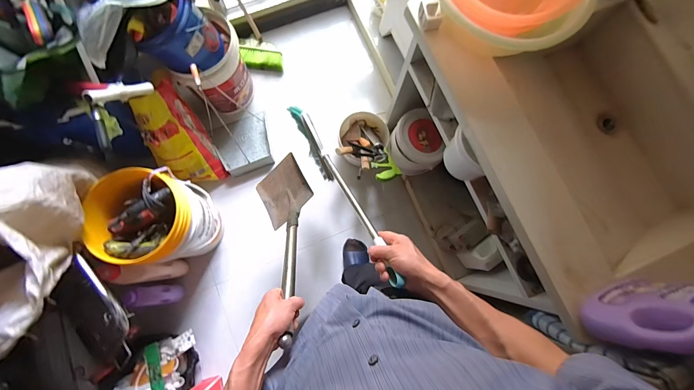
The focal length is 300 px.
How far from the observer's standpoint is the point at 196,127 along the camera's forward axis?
1336 mm

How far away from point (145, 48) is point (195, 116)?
36.7 cm

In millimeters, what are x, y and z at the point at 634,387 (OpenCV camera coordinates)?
(231, 155, 242)

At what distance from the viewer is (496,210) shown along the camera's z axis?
0.771 meters

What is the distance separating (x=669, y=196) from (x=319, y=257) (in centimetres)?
119.1

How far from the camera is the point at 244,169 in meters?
1.469

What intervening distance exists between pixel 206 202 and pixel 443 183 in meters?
1.015

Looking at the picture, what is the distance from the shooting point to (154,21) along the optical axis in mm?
937

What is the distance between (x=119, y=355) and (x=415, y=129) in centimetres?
144.1

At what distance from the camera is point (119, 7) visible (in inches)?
33.83

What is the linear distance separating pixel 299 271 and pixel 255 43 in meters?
1.176

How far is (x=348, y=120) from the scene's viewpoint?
1425 mm

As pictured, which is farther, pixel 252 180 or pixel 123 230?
pixel 252 180

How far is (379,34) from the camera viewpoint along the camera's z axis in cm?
154.6

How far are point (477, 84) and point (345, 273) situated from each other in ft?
2.898

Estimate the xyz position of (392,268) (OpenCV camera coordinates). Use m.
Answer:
(0.079, 0.130, 0.531)

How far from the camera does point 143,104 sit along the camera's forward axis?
108.7 cm

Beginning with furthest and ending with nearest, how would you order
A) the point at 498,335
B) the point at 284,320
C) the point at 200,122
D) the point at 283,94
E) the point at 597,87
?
the point at 283,94, the point at 200,122, the point at 597,87, the point at 284,320, the point at 498,335

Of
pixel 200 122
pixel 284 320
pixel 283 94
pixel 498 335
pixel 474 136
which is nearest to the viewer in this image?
pixel 498 335

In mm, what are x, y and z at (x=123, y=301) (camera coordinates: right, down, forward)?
(-807, 386, 1090)

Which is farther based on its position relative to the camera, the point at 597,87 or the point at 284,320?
the point at 597,87

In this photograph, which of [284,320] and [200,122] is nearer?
[284,320]

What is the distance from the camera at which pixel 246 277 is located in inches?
57.04
